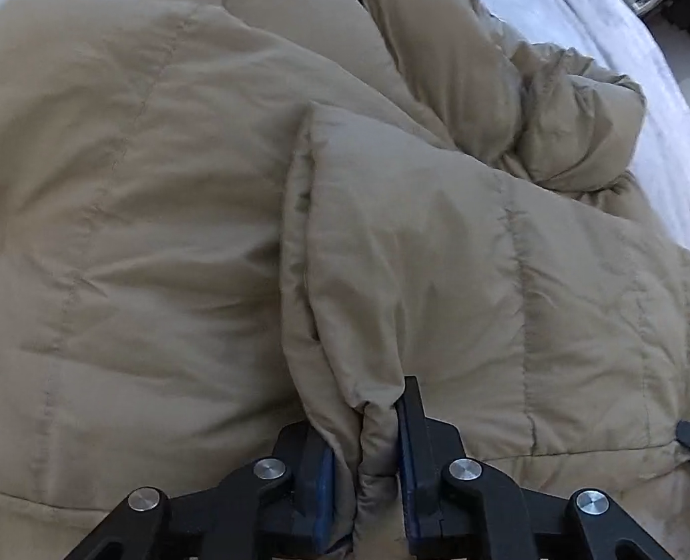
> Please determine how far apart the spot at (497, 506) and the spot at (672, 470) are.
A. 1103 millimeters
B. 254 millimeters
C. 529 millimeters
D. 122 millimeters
B
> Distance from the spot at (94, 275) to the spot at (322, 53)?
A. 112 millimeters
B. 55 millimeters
A
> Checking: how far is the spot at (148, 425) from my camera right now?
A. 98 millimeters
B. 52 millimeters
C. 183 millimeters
A
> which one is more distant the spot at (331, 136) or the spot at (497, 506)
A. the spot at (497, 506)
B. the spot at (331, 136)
B
